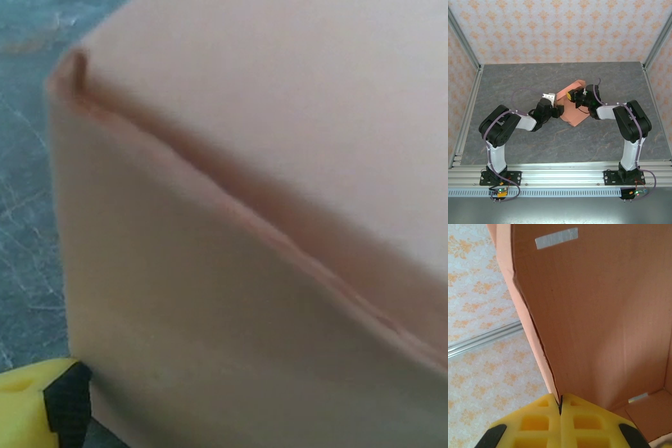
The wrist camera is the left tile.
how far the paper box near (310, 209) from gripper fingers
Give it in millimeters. 58
